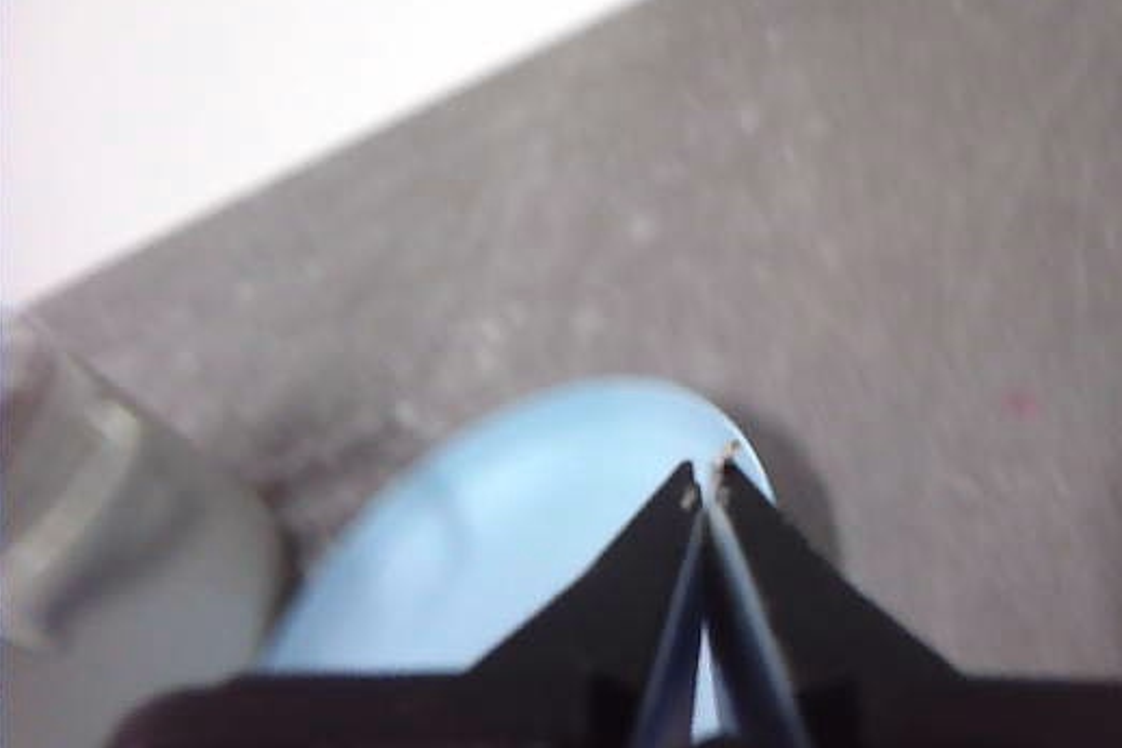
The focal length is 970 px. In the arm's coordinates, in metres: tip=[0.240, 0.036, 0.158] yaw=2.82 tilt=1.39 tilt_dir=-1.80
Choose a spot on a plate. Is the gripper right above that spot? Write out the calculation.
Plate: at (498, 528)
Spot straight below the gripper: below the image
Error right in the image ≈ -0.149 m
Error up in the image ≈ 0.169 m
Image right, in the arm's axes = (cos(yaw), sin(yaw)) = (cos(2.82), sin(2.82)) = (-0.949, 0.316)
Image up, in the arm's axes = (-sin(yaw), cos(yaw)) = (-0.316, -0.949)
Move = error right * image right + error up * image up = -0.149 * (-0.949, 0.316) + 0.169 * (-0.316, -0.949) = (0.088, -0.207) m
New position = tip + move = (0.240, 0.036) + (0.088, -0.207) = (0.328, -0.171) m
Distance to move = sqrt(0.088^2 + (-0.207)^2) = 0.225 m
Lined up (within 0.02 m)? 0.225 >= 0.02, so no
